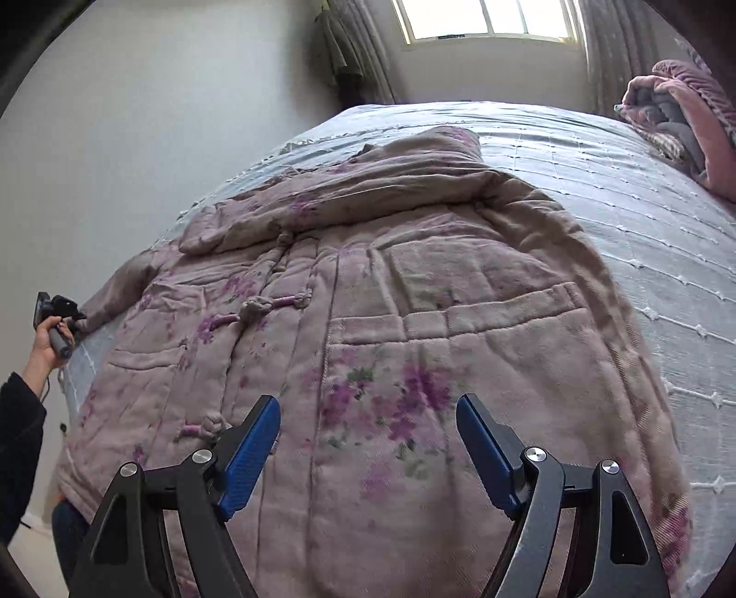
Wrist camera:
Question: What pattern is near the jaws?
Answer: purple flowers with green leaves

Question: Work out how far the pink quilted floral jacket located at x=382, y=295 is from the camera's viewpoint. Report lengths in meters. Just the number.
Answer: 0.207

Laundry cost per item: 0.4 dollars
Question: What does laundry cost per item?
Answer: Laundry costs 0.4 dollars per item.

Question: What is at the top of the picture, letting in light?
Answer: Window

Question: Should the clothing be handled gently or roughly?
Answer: Gently

